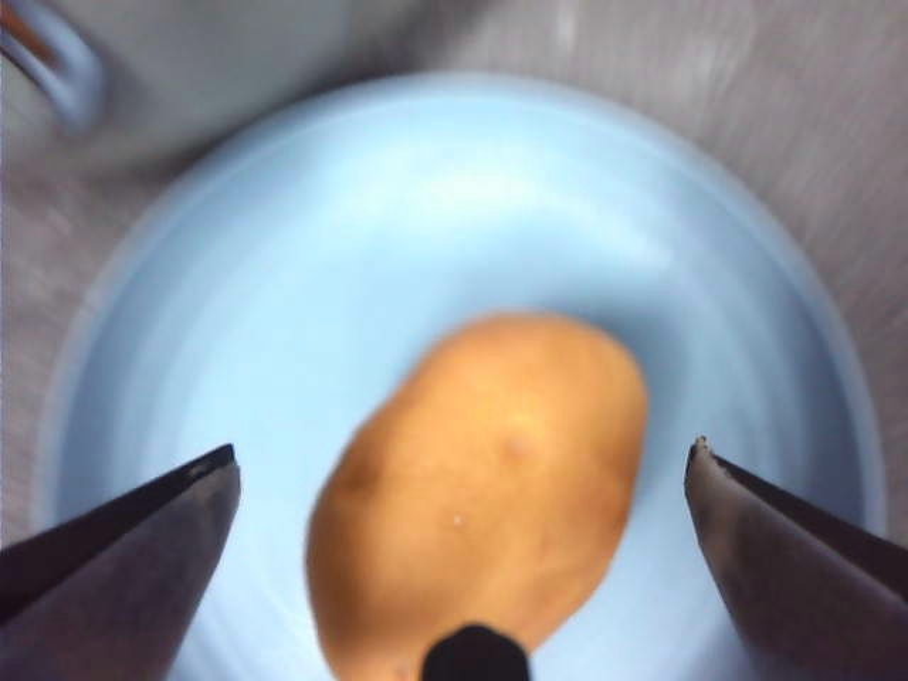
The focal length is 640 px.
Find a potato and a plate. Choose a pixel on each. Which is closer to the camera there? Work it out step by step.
Potato: at (474, 502), depth: about 11.7 cm
Plate: at (392, 212), depth: about 18.6 cm
Compare the depths: 11.7 < 18.6
Answer: potato
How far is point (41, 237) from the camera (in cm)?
20.3
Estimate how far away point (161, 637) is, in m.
0.10
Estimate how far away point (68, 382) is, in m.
0.17
